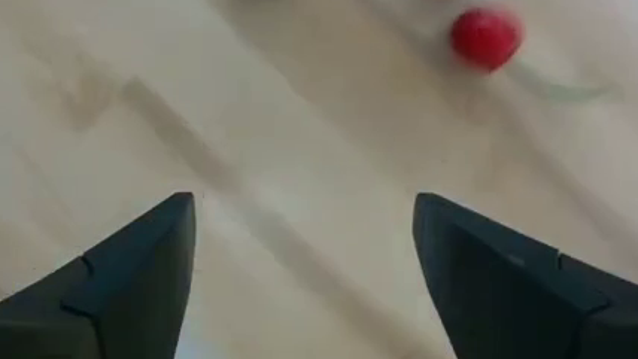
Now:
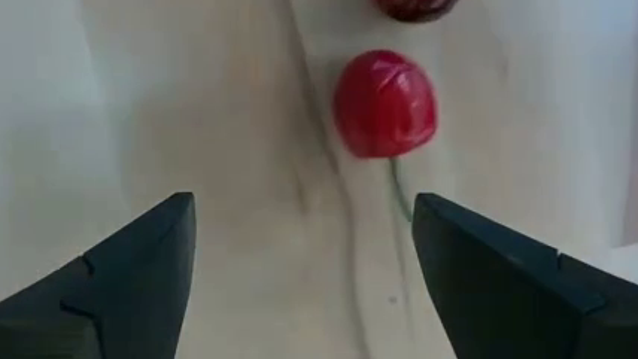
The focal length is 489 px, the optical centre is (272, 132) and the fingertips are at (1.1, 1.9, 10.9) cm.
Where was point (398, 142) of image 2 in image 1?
[504, 53]
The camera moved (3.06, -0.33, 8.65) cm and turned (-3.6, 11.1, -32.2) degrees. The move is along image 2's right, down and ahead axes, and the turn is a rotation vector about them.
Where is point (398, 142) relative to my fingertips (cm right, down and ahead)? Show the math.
In image 1: (504, 53)
Lens distortion: small, but the point shifts too little to triangulate reliably
Depth by eye ≈ 11.2 cm
Right of the camera = (x - centre x) * depth / focal length = (398 - 272) * 11.2 / 489 = 2.9 cm
Down from the camera = (y - centre y) * depth / focal length = (142 - 132) * 11.2 / 489 = 0.2 cm
From the fingertips = (right, down, depth) - fingertips = (2.9, 0.2, 11.2) - (1.1, 1.9, 10.9) = (1.8, -1.7, 0.3) cm
Is that point where the fingertips would close? maybe
